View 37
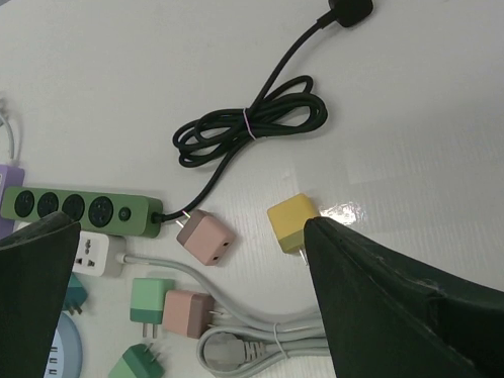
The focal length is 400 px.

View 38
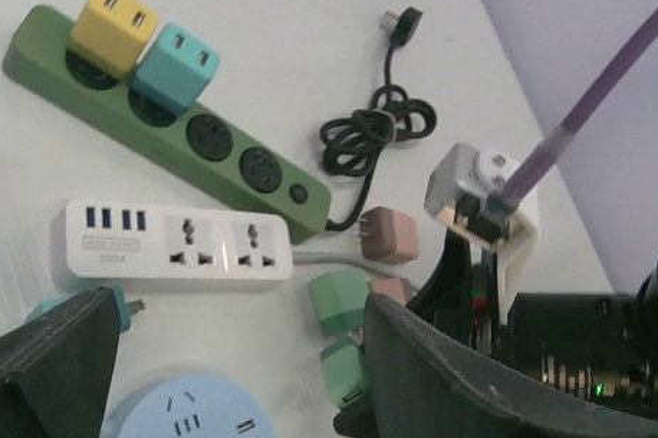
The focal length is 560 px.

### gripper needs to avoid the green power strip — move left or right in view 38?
right

